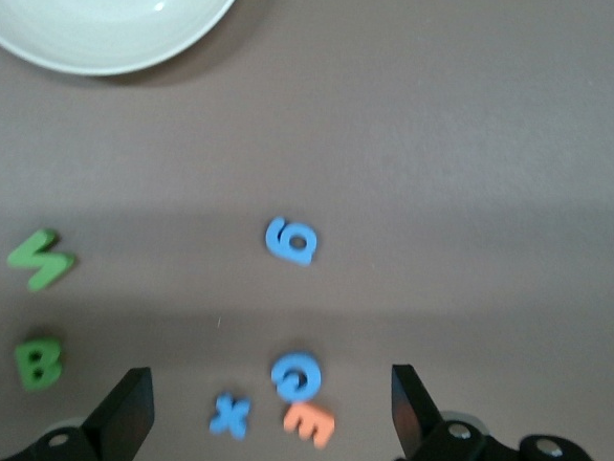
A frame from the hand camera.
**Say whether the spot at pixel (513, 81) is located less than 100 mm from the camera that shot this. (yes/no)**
No

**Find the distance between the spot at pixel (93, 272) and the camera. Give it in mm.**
269 mm

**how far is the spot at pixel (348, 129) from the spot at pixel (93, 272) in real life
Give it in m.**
0.194 m

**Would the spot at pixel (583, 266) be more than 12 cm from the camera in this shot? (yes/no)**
Yes

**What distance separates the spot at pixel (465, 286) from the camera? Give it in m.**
0.269 m

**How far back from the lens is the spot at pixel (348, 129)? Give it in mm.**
260 mm

